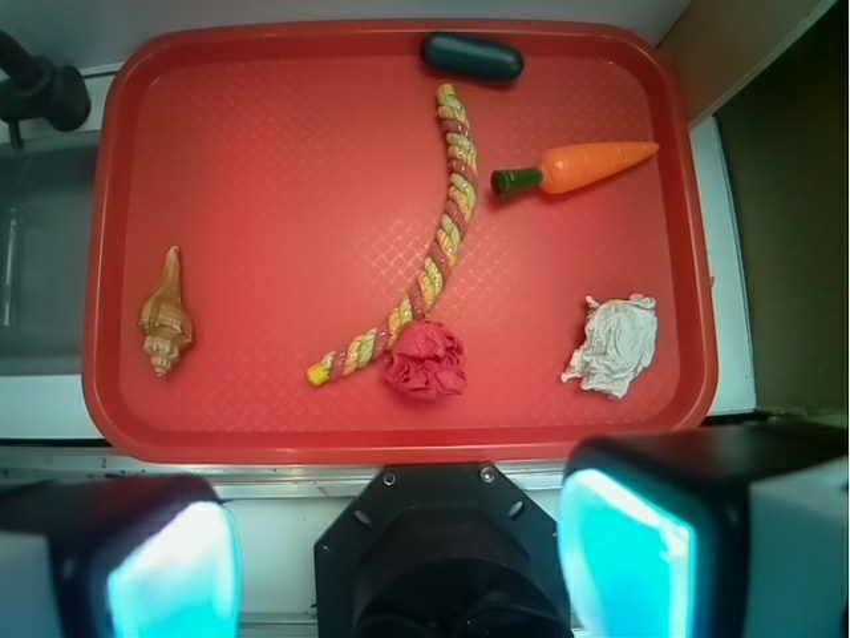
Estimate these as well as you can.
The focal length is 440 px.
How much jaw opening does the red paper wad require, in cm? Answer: It measures about 4.6 cm.
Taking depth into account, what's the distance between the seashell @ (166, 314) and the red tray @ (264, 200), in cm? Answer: It comes to 9.9 cm.
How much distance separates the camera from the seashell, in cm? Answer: Estimated at 27.3 cm.
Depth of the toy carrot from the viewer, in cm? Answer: That's 28.3 cm.
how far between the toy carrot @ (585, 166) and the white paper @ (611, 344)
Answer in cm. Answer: They're about 11.8 cm apart.
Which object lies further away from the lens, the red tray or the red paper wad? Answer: The red tray sits farther back.
